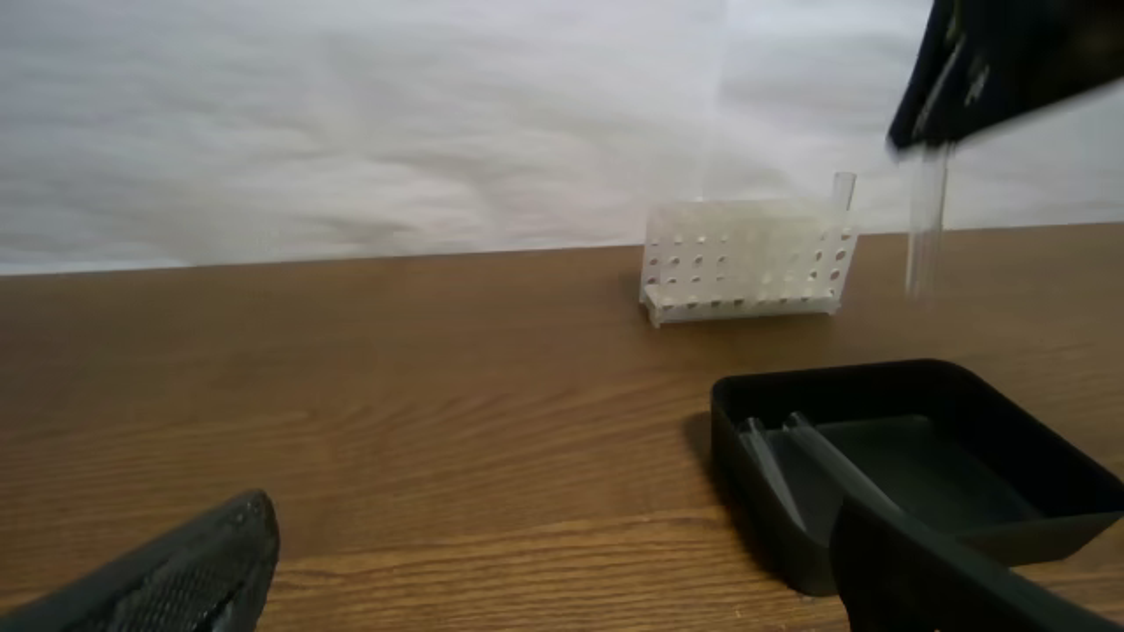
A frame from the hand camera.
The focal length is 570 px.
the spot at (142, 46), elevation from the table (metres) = 0.211
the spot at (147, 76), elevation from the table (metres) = 0.186
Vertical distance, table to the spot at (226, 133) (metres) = 0.135
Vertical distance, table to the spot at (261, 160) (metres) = 0.109
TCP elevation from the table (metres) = 0.174
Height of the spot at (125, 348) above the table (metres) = 0.000
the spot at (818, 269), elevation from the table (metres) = 0.050
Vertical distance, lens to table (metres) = 0.253
